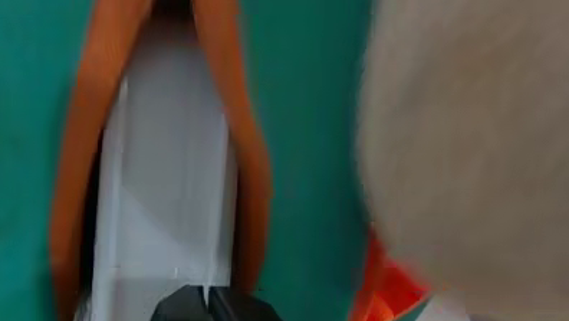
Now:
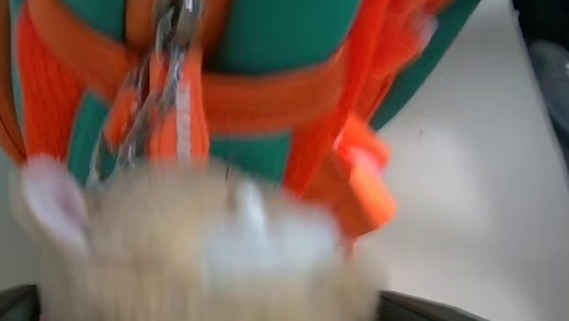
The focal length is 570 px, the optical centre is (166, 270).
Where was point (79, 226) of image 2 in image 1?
out of view
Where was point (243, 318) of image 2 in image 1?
out of view
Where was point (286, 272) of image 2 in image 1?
out of view
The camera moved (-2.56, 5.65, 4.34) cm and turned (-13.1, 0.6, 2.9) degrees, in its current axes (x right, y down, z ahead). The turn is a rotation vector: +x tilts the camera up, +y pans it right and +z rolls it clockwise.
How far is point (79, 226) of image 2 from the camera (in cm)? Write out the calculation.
Same point in image 1: out of view, so can't triangulate
Estimated depth: about 8.4 cm
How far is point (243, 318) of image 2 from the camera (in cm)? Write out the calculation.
Same point in image 1: out of view, so can't triangulate
Estimated depth: about 8.1 cm
